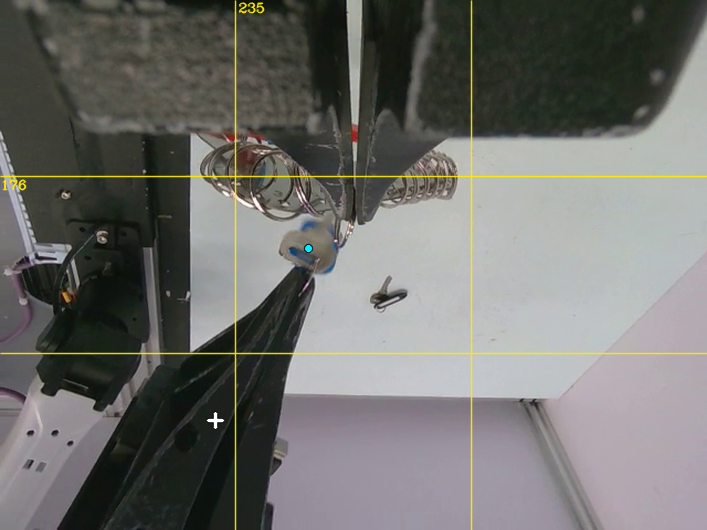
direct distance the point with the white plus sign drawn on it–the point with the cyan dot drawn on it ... 8.3 cm
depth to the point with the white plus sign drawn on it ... 15.8 cm
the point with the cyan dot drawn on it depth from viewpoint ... 20.1 cm
